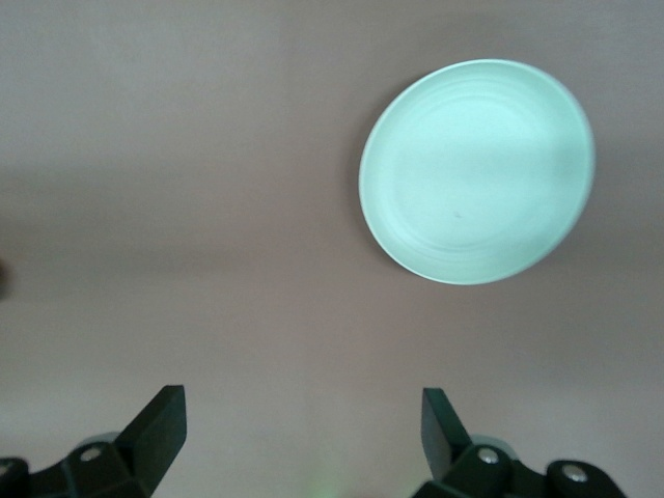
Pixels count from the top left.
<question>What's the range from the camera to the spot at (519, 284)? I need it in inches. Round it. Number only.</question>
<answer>18</answer>
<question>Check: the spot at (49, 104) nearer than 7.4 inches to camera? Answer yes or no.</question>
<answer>no</answer>
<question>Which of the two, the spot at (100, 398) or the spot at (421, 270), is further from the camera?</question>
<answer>spot at (100, 398)</answer>
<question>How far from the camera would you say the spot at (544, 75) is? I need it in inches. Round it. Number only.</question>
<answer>14</answer>
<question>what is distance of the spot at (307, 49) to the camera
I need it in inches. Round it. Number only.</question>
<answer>15</answer>
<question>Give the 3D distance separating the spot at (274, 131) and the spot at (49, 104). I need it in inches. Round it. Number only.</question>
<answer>10</answer>
